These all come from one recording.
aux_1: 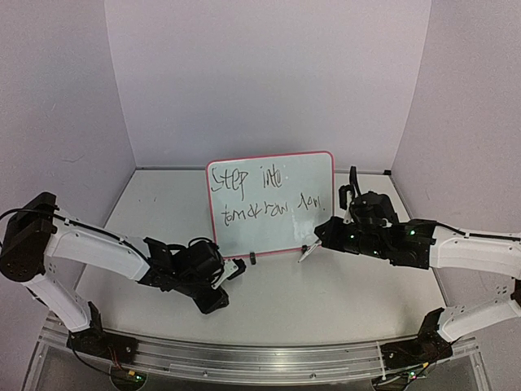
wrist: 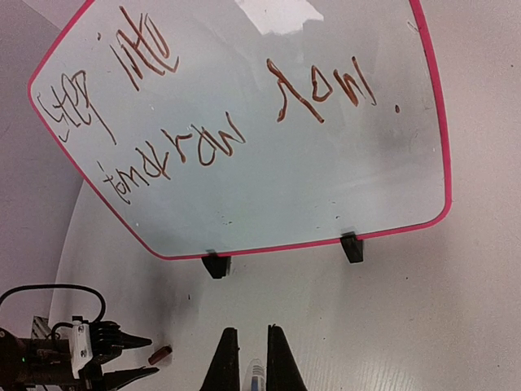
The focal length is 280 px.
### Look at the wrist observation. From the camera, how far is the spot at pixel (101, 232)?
about 508 millimeters

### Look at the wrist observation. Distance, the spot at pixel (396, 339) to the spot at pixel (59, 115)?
about 386 millimeters

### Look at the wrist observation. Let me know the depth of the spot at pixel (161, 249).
about 337 millimeters

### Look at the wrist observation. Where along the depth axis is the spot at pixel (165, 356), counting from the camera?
about 319 millimeters

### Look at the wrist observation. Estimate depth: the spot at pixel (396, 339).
about 204 millimeters

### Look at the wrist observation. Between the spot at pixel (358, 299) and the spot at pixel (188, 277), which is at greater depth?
the spot at pixel (188, 277)

